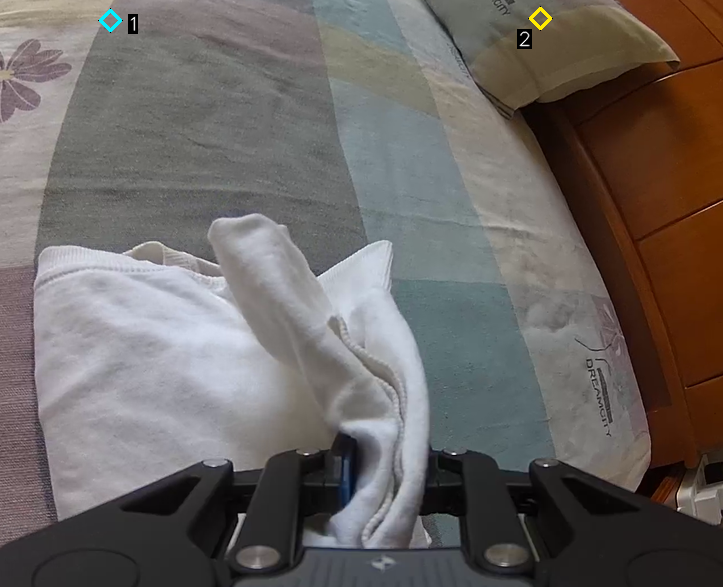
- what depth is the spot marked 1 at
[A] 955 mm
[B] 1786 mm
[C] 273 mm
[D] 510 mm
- C
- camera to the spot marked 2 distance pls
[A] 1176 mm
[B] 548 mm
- B
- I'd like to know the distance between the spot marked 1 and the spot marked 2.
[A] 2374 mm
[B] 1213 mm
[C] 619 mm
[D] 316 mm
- C
